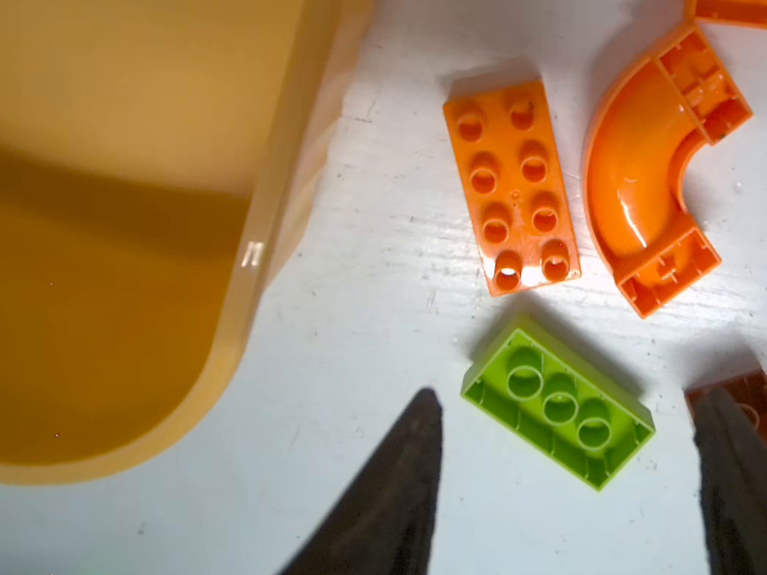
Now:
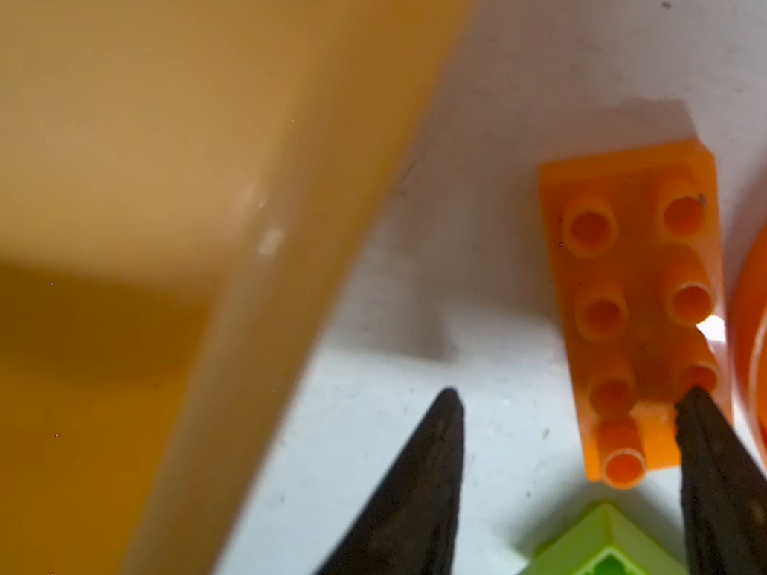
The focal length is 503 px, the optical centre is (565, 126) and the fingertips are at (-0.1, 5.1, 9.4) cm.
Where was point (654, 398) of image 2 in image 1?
[521, 232]
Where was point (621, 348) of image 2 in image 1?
[496, 202]
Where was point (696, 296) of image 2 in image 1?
[536, 166]
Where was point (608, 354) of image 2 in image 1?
[490, 207]
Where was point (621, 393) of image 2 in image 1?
[500, 231]
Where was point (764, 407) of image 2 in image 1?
[599, 231]
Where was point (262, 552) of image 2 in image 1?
[306, 371]
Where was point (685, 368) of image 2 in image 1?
[538, 206]
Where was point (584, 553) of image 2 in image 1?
[503, 338]
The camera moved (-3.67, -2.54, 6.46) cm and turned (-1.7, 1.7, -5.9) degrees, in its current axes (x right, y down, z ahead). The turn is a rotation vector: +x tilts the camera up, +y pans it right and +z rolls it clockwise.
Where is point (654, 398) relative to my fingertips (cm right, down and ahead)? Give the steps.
Same point in image 1: (521, 232)
Lens distortion: small
With the camera's turn undone = (521, 232) rotated by (1.7, -1.7, 5.9) degrees = (496, 211)
Parallax in y = 211 − 398 = -187 px
Pixels from centre = 211 − 126 = 85 px
Depth = (focal length × move down − pixels from centre × move ahead) ÷ parallax = (503 × (-2.54) − 85 × 6.46) ÷ (-187) = (-1277.62 − 549.1) ÷ (-187) = -1826.72 ÷ (-187) = 9.8 cm
Right of the camera ≈ 1.7 cm
Down from the camera ≈ 5.0 cm
From the fingertips = (right, down, depth) − fingertips = (1.7, 5.0, 9.8) − (-0.1, 5.1, 9.4) = (1.8, -0.1, 0.4) cm
Between the fingers? yes
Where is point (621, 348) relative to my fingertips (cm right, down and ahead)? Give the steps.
Same point in image 1: (496, 202)
Lens distortion: small
With the camera's turn undone = (496, 202) rotated by (1.7, -1.7, 5.9) degrees = (474, 179)
Parallax in y = 179 − 348 = -169 px
Pixels from centre = 179 − 126 = 53 px
Depth = (focal length × move down − pixels from centre × move ahead) ÷ parallax = (503 × (-2.54) − 53 × 6.46) ÷ (-169) = (-1277.62 − 342.38) ÷ (-169) = -1620 ÷ (-169) = 9.6 cm
Right of the camera ≈ 1.1 cm
Down from the camera ≈ 4.0 cm
From the fingertips = (right, down, depth) − fingertips = (1.1, 4.0, 9.6) − (-0.1, 5.1, 9.4) = (1.2, -1.1, 0.2) cm
Between the fingers? maybe
